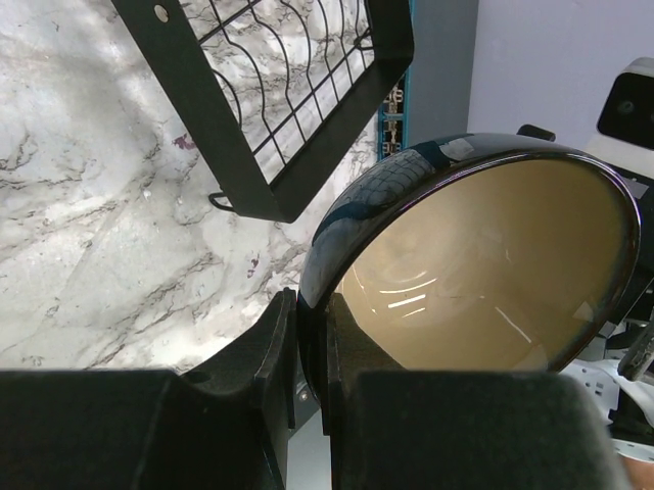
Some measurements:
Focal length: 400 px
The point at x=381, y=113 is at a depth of 54.3 centimeters.
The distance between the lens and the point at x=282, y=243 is 41.9 centimeters.
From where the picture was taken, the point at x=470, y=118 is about 76.6 centimeters away.
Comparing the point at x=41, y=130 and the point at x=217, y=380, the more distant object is the point at x=41, y=130.
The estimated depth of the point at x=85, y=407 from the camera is 3.2 centimeters.
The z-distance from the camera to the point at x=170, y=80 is 23.9 centimeters.
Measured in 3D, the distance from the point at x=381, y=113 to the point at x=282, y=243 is 24.8 centimeters.
